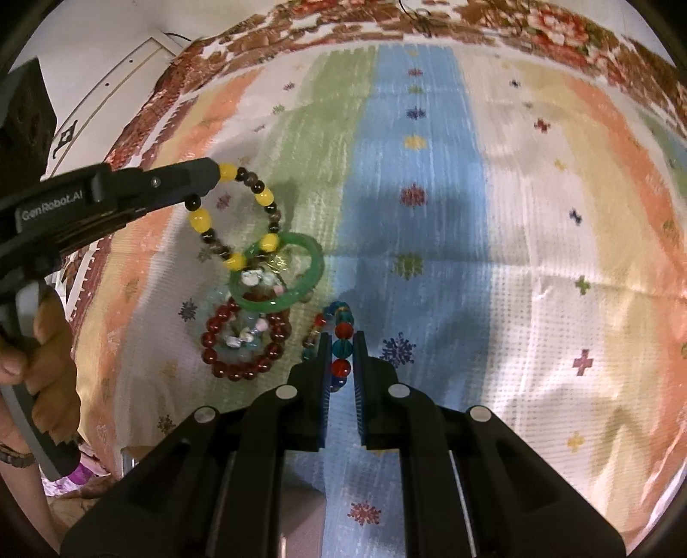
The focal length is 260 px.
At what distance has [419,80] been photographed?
0.844ft

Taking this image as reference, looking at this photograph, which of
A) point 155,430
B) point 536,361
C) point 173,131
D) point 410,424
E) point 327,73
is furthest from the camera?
point 173,131

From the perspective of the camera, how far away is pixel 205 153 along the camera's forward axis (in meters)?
0.303

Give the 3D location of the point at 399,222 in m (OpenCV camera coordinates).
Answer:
(0.042, -0.041, 0.192)

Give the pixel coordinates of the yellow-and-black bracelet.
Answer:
[241, 215]

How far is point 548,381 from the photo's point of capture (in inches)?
4.95

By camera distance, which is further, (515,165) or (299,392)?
(515,165)

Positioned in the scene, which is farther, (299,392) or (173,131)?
(173,131)

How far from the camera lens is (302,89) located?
30.5cm

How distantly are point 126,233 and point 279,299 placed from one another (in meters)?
0.328

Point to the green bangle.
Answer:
[275,275]

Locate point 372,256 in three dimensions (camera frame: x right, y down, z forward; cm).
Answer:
(2.1, -1.6, 18.8)

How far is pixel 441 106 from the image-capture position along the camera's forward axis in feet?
0.750

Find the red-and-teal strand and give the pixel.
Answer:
(341, 339)

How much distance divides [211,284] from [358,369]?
0.180m

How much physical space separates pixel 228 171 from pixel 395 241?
122 millimetres

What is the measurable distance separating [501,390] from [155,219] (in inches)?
16.23

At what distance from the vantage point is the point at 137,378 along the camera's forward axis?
200 mm

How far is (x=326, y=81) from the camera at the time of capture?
30.0 centimetres

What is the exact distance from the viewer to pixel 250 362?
18.4 centimetres
